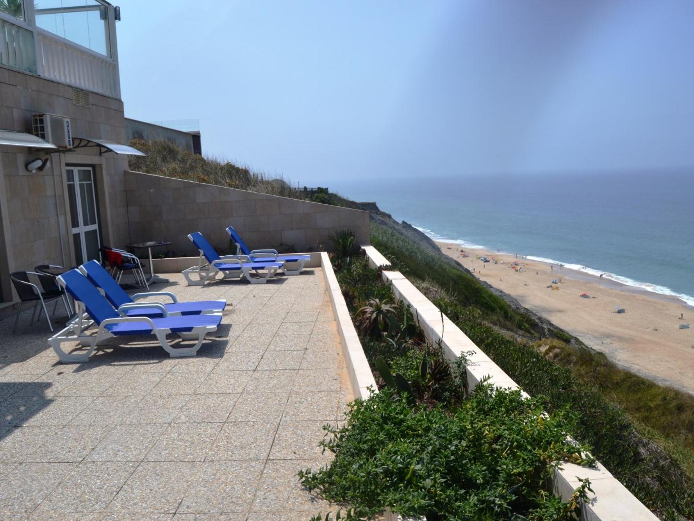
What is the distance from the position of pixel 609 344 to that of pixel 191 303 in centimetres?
1959

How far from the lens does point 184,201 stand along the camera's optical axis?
13.8 metres

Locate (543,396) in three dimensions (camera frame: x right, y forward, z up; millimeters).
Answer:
(1334, 4104, -924)

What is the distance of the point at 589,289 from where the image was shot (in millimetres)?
36283

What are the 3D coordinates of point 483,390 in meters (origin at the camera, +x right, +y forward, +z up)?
(0.97, 4.30, -0.92)

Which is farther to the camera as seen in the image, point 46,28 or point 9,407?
point 46,28

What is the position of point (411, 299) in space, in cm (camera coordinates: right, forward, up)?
(84, 787, -51)

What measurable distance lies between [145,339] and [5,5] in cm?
611

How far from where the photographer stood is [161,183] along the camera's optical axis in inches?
537

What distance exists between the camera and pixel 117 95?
13122 mm

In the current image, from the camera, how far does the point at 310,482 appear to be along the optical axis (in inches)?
146

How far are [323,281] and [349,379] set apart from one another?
544 centimetres

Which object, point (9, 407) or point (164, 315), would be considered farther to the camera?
point (164, 315)

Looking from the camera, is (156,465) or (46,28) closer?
(156,465)

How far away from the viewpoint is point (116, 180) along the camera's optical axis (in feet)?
43.5

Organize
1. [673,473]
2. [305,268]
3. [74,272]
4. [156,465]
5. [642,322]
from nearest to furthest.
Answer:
[156,465] → [673,473] → [74,272] → [305,268] → [642,322]

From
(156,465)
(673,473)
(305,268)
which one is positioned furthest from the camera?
(305,268)

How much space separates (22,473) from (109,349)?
302 cm

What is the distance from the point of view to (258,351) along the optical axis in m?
6.78

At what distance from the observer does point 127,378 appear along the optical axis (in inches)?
239

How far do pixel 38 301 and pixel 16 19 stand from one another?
4.46 metres

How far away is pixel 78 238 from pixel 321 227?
5.20 meters

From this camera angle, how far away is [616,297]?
33.6 meters
